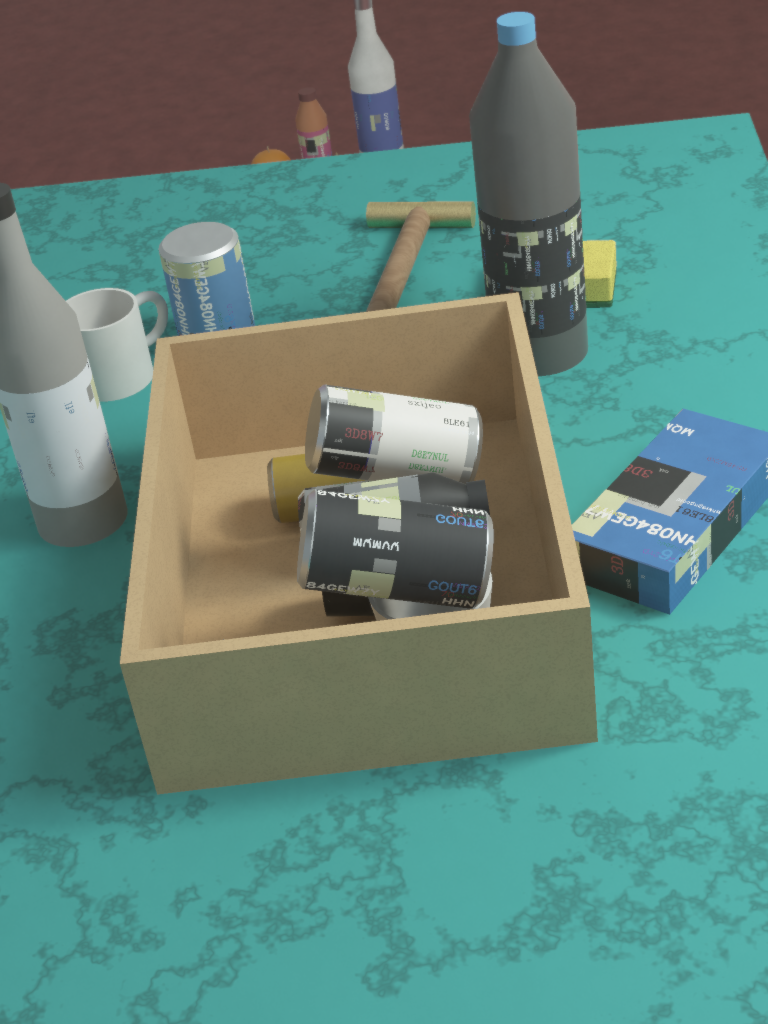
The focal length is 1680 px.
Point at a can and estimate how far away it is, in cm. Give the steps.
Pixel: (206, 278)
Edges: (166, 285), (244, 270)
Size in the image = √((244 − 166)² + (285 − 270)²) = 79 px
Physical size ≈ 7.2 cm
Depth = focal length × physical size / size in the image = 1680 × 7.2 / 79 = 153.1 cm
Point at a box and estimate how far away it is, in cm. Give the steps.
Pixel: (673, 510)
Edges: (627, 467), (724, 548)
Size in the image = √((724 − 627)² + (548 − 467)²) = 126 px
Physical size ≈ 9.9 cm
Depth = focal length × physical size / size in the image = 1680 × 9.9 / 126 = 132.0 cm
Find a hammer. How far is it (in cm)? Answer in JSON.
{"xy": [410, 239], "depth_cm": 167.7}
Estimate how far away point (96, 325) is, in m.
1.58
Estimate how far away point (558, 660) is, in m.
1.09
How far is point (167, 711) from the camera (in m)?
1.10
